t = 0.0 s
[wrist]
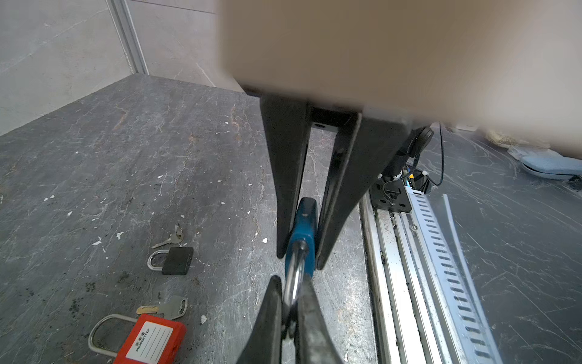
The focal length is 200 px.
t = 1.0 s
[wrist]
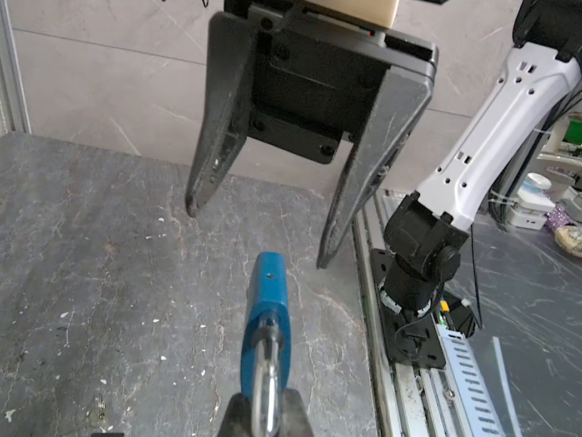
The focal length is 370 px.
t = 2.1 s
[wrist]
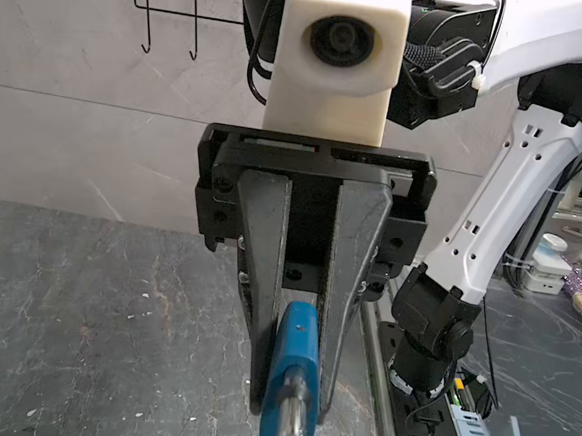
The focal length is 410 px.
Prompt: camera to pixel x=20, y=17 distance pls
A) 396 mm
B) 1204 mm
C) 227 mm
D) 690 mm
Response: D

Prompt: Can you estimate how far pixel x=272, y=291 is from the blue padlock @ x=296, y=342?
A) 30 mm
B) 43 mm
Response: A

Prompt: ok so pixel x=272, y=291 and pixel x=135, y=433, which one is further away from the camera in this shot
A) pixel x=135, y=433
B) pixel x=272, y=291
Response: A

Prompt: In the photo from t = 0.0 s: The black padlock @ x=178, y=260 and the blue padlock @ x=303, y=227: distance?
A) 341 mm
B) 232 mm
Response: B

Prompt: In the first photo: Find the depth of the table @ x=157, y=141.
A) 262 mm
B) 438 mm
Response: B

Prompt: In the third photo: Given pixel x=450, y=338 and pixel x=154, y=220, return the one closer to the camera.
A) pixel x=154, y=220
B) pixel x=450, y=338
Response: B

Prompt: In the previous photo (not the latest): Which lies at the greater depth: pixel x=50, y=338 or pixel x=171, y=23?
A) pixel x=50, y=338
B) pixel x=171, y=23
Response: B

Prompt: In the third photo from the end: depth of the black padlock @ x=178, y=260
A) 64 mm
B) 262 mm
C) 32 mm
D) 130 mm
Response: B

